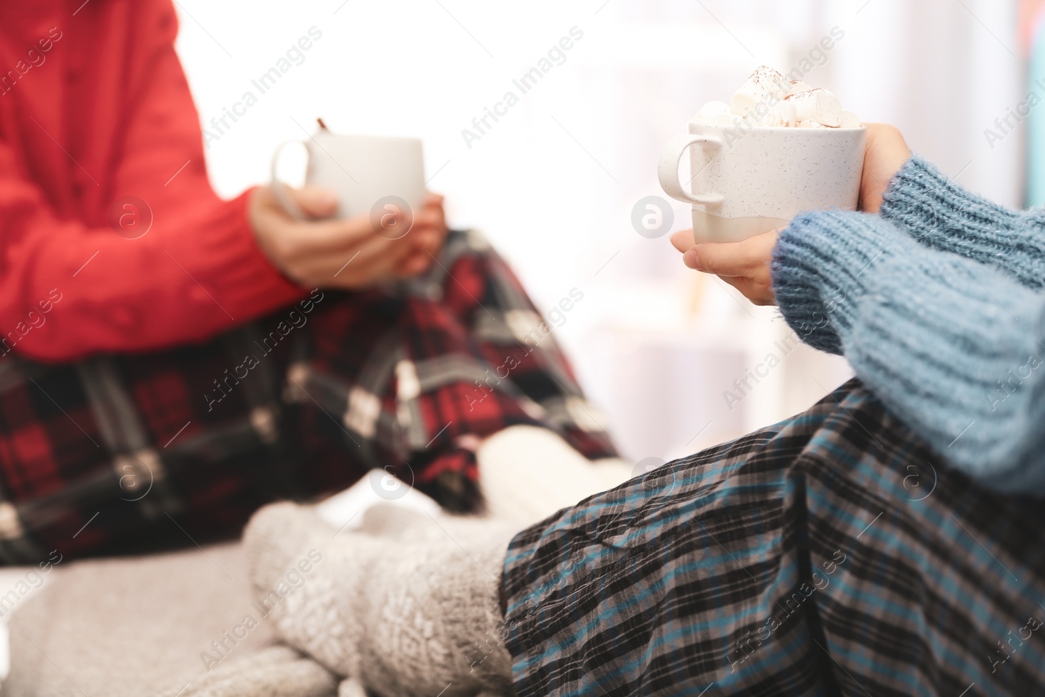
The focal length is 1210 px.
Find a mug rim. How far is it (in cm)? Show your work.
Pixel: (781, 129)
Opposite edges: (689, 122), (867, 129)
Apparent span = sqrt((867 - 689)^2 + (129 - 122)^2) = 178 px
Actual span: about 10.2 cm
Distance = focal length * actual span / apparent span = 1210 * 10.2 / 178 = 69.3 cm
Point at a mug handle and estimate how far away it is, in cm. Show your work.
Pixel: (283, 187)
Opposite edges: (276, 146), (296, 219)
Apparent span = sqrt((296 - 276)^2 + (219 - 146)^2) = 76 px
Actual span: about 6.6 cm
Distance = focal length * actual span / apparent span = 1210 * 6.6 / 76 = 105.1 cm
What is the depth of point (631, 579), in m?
0.702
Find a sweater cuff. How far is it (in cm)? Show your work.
Pixel: (827, 272)
Opposite edges: (799, 336), (855, 213)
Apparent span = sqrt((855 - 799)^2 + (336 - 213)^2) = 135 px
Actual span: about 7.4 cm
Distance = focal length * actual span / apparent span = 1210 * 7.4 / 135 = 66.3 cm
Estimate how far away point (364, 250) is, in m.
1.085
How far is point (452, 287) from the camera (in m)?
1.234
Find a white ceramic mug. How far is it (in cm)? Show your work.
Pixel: (762, 176)
Opposite edges: (661, 186), (862, 165)
Apparent span = sqrt((862 - 661)^2 + (186 - 165)^2) = 202 px
Actual span: about 11.9 cm
Distance = focal length * actual span / apparent span = 1210 * 11.9 / 202 = 71.3 cm
